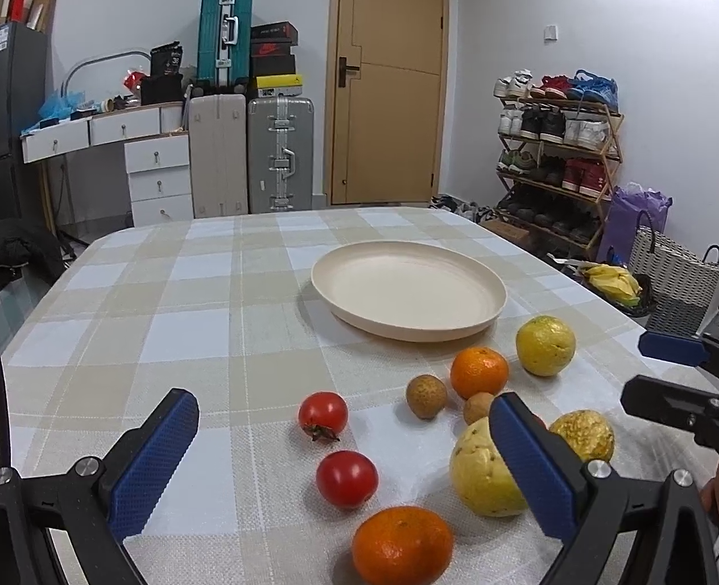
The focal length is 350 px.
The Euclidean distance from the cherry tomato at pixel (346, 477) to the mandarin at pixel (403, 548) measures 0.2 ft.
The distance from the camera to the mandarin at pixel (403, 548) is 0.4 ft.
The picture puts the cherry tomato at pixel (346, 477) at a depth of 0.6 ft.
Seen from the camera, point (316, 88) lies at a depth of 8.9 ft.
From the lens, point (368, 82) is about 9.4 ft away.
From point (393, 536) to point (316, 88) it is 10.7 ft.
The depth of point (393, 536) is 0.4 ft.
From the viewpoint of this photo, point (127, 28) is 5.3 ft away.
